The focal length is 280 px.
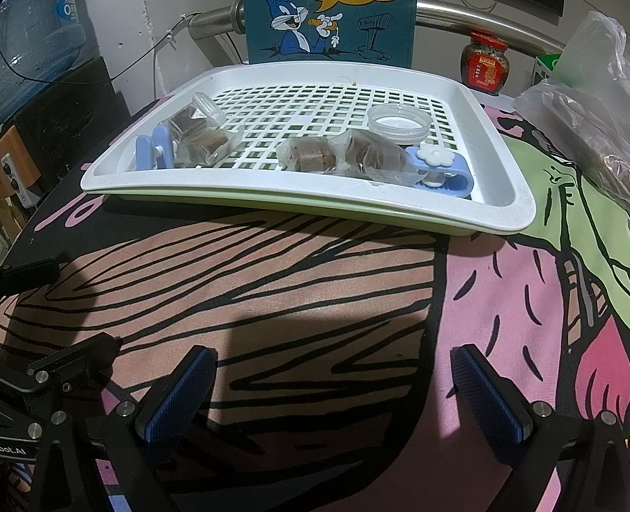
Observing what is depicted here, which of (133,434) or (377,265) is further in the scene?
(377,265)

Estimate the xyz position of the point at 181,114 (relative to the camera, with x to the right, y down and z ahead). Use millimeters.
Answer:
(-103, -108, 178)

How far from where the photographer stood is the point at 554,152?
0.218m

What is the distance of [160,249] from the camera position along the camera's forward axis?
0.155 metres

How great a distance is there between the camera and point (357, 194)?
118mm

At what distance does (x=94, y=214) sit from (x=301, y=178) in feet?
0.635

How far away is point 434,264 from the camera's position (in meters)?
0.137

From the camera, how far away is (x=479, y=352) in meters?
0.090

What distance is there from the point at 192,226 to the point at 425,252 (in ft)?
0.452

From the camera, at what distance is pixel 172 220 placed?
17.0cm

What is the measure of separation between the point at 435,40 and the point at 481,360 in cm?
52.2

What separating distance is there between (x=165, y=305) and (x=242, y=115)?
19.4 centimetres

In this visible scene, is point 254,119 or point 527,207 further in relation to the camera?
point 254,119

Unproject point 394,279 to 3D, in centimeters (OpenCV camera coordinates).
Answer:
(3.8, 1.1, 13.3)

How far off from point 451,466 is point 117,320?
175 millimetres

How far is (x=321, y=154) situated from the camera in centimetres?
15.1

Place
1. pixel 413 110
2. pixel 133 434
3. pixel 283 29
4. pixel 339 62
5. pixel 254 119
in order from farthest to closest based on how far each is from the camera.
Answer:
1. pixel 283 29
2. pixel 339 62
3. pixel 254 119
4. pixel 413 110
5. pixel 133 434

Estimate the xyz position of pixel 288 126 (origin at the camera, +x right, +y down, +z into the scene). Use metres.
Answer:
(-0.023, -0.107, 0.216)

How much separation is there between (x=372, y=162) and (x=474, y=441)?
13.0 centimetres

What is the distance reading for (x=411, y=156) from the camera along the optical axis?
0.133 metres

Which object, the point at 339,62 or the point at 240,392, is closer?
the point at 240,392

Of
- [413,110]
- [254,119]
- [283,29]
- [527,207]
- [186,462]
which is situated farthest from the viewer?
[283,29]

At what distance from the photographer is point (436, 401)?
9.5 centimetres
